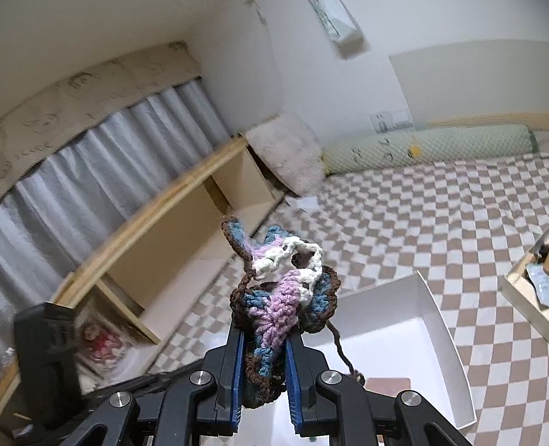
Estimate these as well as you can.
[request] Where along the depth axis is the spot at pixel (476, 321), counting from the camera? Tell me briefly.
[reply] The spot at pixel (476, 321) sits 0.33 m from the camera.
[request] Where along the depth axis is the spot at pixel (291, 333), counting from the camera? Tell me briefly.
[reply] The spot at pixel (291, 333) sits 0.10 m from the camera.
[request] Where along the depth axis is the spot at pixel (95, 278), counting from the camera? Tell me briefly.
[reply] The spot at pixel (95, 278) sits 0.51 m from the camera.
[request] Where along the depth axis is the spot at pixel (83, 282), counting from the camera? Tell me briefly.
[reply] The spot at pixel (83, 282) sits 0.48 m from the camera.
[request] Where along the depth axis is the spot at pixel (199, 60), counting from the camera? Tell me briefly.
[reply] The spot at pixel (199, 60) sits 1.14 m from the camera.
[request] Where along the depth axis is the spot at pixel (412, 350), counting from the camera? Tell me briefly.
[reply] The spot at pixel (412, 350) sits 0.36 m from the camera.
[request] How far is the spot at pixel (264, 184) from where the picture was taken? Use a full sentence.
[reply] Judging by eye, the spot at pixel (264, 184) is 1.02 m from the camera.
